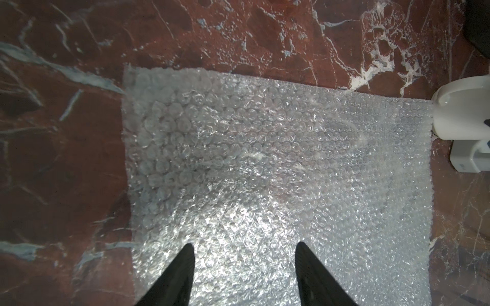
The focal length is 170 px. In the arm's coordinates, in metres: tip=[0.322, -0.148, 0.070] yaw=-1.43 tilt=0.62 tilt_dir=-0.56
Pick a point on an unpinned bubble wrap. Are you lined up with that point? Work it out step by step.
Unpinned bubble wrap: at (262, 164)
Going straight down, the gripper lands at: (217, 216)
Offset right in the picture ≈ 0.044 m
Offset up in the picture ≈ 0.040 m
Picture right, in the arm's axes = (cos(yaw), sin(yaw)) = (cos(-1.43), sin(-1.43)) = (0.140, -0.990)
Picture up, in the arm's axes = (-sin(yaw), cos(yaw)) = (0.990, 0.140)
Move = offset right * picture right + offset up * picture up = 0.044 * (0.140, -0.990) + 0.040 * (0.990, 0.140) = (0.046, -0.038) m
New position = tip + move = (0.322, -0.148) + (0.046, -0.038) = (0.368, -0.186) m
Length of the move = sqrt(0.046^2 + (-0.038)^2) = 0.060 m
Lined up (within 0.02 m)? 0.060 >= 0.02, so no
